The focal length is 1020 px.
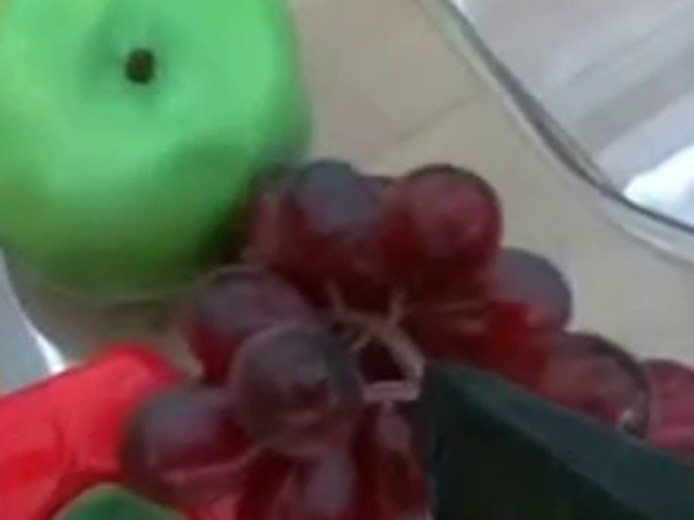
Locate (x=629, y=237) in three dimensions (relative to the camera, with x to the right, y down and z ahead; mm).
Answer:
(68, -6, 281)

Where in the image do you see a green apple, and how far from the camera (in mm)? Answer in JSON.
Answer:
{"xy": [130, 99], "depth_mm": 195}

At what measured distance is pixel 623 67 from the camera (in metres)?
0.295

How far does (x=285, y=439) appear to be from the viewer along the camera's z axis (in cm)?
15.3

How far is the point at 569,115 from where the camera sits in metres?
0.288

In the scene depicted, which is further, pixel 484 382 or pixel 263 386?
pixel 263 386

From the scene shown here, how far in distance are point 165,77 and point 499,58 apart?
4.78 inches

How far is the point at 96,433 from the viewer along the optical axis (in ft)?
0.557

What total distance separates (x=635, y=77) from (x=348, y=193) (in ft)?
0.493

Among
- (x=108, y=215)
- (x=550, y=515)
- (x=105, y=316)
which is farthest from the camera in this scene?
(x=105, y=316)

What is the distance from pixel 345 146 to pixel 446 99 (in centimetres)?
3.1

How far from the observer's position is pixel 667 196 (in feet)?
0.939

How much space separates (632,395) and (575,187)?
12.8cm

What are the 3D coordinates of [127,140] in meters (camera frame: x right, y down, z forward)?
(-0.042, -0.023, 0.194)

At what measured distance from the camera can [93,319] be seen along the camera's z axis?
24.8 cm

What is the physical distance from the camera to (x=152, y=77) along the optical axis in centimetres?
19.6

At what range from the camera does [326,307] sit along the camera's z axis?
0.167 m

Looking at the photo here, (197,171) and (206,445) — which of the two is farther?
(197,171)
